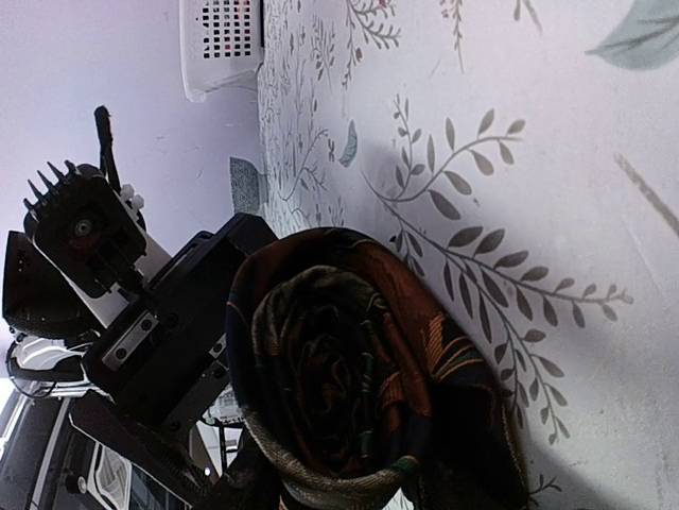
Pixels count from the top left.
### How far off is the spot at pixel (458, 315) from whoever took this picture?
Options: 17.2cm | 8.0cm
8.0cm

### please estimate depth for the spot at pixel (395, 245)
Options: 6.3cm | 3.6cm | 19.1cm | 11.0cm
11.0cm

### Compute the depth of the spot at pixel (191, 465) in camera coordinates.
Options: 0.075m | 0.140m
0.140m

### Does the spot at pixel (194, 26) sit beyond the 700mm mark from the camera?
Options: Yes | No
No

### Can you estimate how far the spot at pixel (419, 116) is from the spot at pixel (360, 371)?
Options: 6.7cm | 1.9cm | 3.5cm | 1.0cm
6.7cm

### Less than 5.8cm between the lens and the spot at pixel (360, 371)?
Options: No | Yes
No

